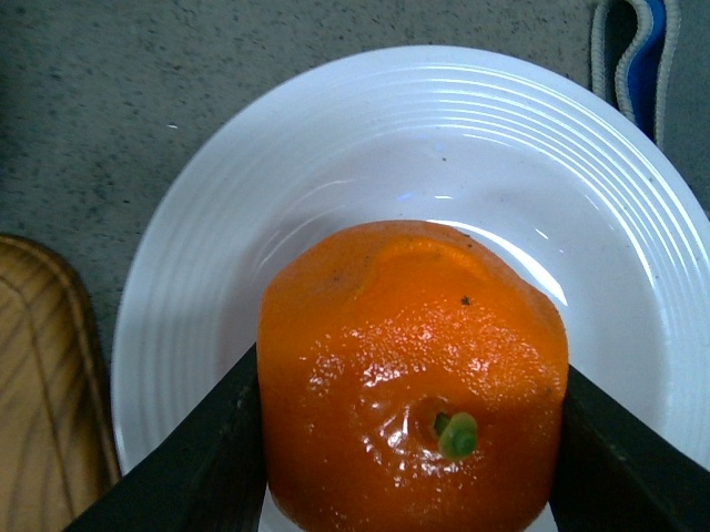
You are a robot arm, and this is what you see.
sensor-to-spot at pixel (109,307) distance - 16.5 cm
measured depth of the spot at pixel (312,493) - 7.4 cm
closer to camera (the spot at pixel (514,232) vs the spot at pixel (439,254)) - The spot at pixel (439,254)
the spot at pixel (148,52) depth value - 18.0 cm
